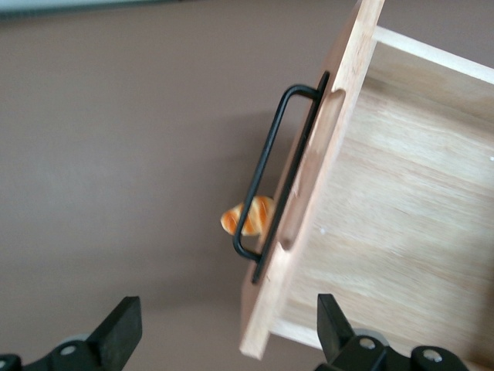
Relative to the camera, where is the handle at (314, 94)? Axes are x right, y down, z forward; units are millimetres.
59, -86, 268
